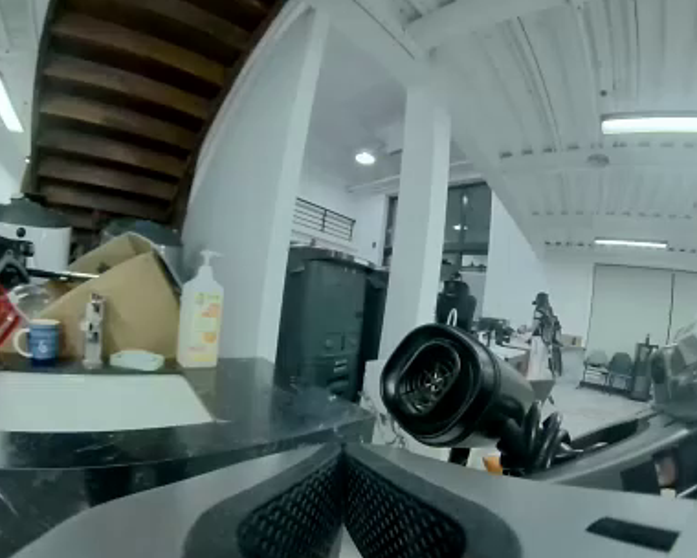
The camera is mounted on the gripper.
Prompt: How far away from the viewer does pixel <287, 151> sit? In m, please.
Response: 1.17 m

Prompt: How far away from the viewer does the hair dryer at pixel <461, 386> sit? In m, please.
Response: 0.13 m

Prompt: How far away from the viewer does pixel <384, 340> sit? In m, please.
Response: 1.67 m

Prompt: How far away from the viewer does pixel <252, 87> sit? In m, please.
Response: 1.67 m

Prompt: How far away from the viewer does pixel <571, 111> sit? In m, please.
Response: 1.88 m

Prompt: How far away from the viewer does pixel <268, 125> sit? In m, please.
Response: 1.34 m

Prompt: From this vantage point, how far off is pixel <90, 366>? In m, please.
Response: 0.47 m

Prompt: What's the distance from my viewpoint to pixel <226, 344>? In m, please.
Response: 1.35 m

